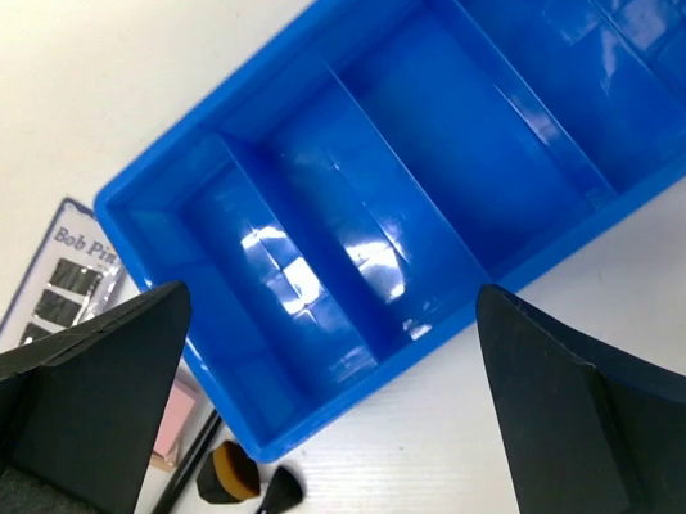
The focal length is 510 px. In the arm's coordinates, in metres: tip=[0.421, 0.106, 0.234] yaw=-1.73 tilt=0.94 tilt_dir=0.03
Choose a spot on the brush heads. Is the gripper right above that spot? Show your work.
Brush heads: at (230, 470)
Spot straight below the gripper: (417, 271)
Error right in the image ≈ -0.133 m
Error up in the image ≈ -0.146 m
Image right, in the arm's axes = (cos(yaw), sin(yaw)) = (cos(-1.73), sin(-1.73)) = (-0.159, -0.987)
Image up, in the arm's axes = (-sin(yaw), cos(yaw)) = (0.987, -0.159)
Move = error right × image right + error up × image up = -0.133 × (-0.159, -0.987) + (-0.146) × (0.987, -0.159) = (-0.123, 0.154) m
New position = tip + move = (0.421, 0.106) + (-0.123, 0.154) = (0.298, 0.260) m
Length of the move = √((-0.123)² + 0.154²) = 0.197 m
Lined up (within 0.02 m)? 0.197 ≥ 0.02, so no
